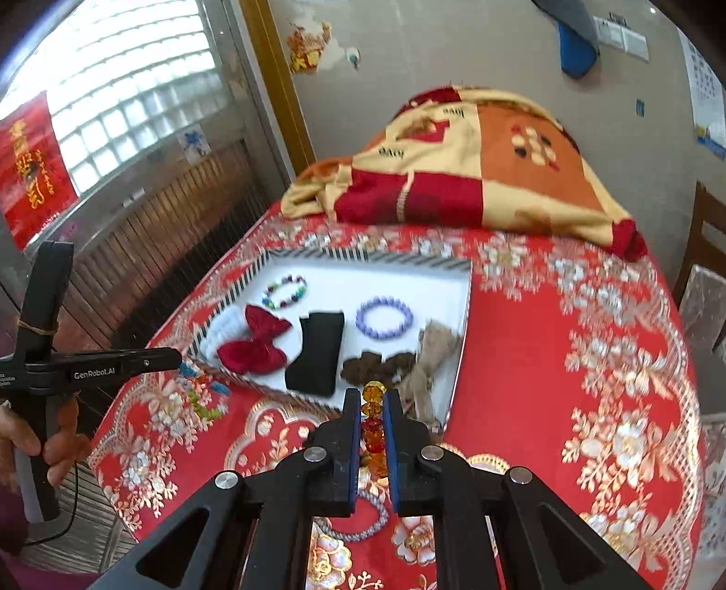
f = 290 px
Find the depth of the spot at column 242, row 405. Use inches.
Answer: 11.7in.
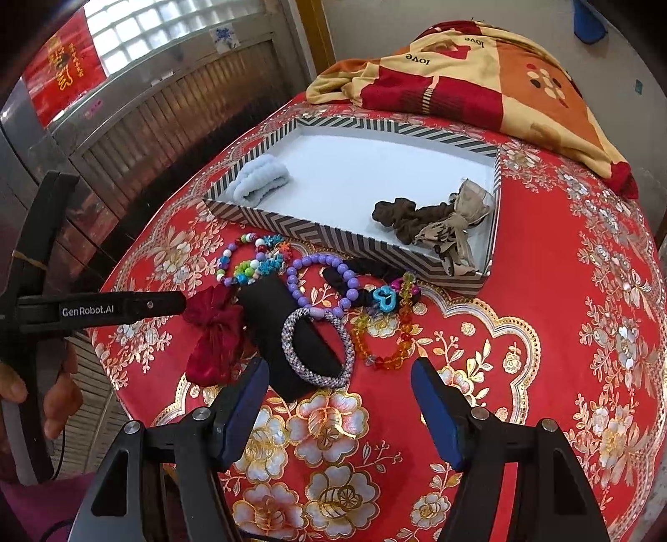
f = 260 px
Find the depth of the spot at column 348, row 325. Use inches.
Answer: 8.2in.
